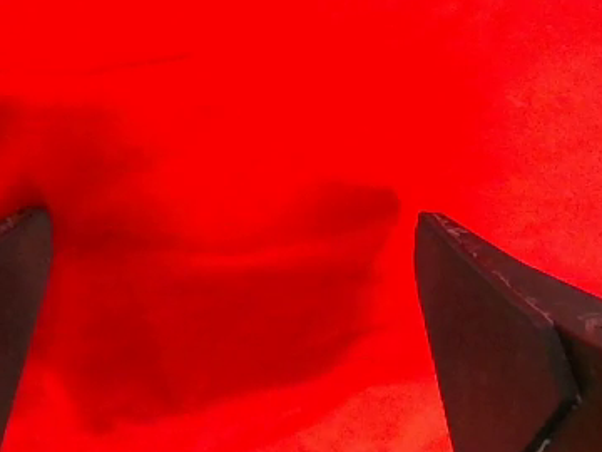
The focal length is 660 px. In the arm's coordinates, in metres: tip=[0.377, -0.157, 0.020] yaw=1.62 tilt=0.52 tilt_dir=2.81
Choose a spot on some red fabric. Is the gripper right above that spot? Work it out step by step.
Red fabric: pixel (243, 7)
Going straight down, the gripper lands at: (228, 225)
Offset right in the image ≈ 0.005 m
Offset up in the image ≈ 0.049 m
Image right, in the arm's axes = (cos(yaw), sin(yaw)) = (cos(1.62), sin(1.62)) = (-0.049, 0.999)
Image up, in the arm's axes = (-sin(yaw), cos(yaw)) = (-0.999, -0.049)
Move = offset right · image right + offset up · image up = 0.005 · (-0.049, 0.999) + 0.049 · (-0.999, -0.049) = (-0.049, 0.003) m
Goal = tip + move = (0.377, -0.157) + (-0.049, 0.003) = (0.328, -0.154) m
Distance to move = √((-0.049)² + 0.003²) = 0.049 m
Lined up (within 0.02 m)? 0.049 ≥ 0.02, so no
